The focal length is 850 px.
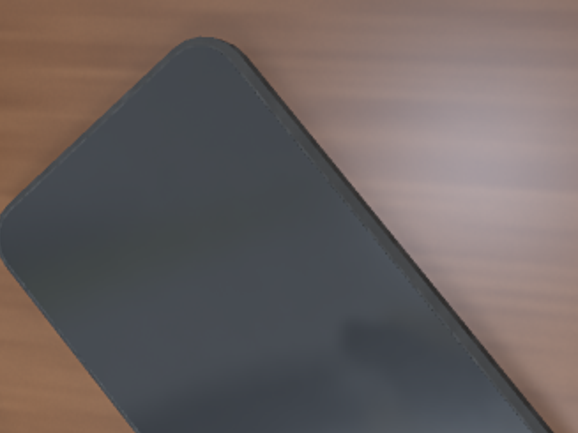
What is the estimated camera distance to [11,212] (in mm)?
181

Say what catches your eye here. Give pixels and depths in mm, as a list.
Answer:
- phone (311, 361): 168 mm

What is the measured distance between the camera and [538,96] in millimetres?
159

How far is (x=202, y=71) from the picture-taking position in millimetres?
167

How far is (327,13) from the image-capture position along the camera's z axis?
168 mm

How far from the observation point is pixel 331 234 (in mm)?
164

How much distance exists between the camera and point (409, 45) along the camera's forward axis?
164mm

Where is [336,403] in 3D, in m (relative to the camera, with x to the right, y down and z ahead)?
(0.009, 0.037, 0.167)

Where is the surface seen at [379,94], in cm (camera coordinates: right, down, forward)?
(1.8, -2.4, 16.7)

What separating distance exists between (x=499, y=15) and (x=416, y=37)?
16 mm

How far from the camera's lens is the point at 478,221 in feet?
0.540

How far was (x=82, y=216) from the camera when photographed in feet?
0.581
